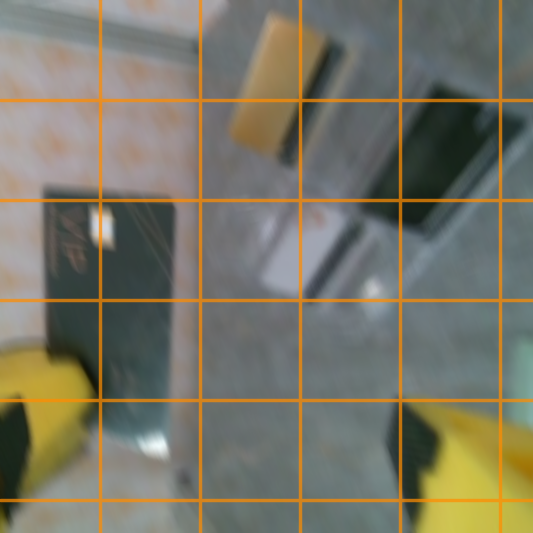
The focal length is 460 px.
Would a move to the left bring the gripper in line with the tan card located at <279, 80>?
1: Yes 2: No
2: No
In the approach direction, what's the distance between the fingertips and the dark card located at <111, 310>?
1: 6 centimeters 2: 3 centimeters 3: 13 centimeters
1: 6 centimeters
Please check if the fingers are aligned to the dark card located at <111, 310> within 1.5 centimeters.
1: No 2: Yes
1: No
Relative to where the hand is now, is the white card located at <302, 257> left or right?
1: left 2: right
2: right
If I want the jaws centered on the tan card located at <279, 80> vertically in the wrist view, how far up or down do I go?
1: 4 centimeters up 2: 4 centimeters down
1: 4 centimeters up
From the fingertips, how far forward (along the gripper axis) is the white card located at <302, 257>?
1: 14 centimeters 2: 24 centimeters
2: 24 centimeters
